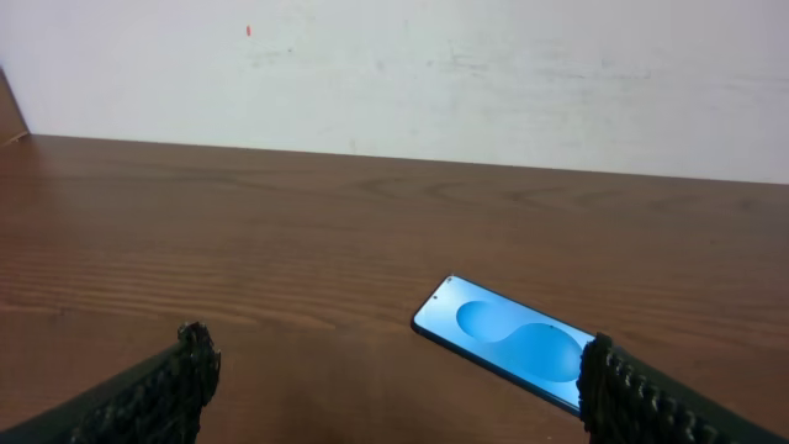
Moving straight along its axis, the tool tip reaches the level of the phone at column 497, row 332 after 175 mm.
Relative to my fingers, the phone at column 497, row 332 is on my right.
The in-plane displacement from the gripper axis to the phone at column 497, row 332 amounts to 79 mm to the right and 145 mm down.
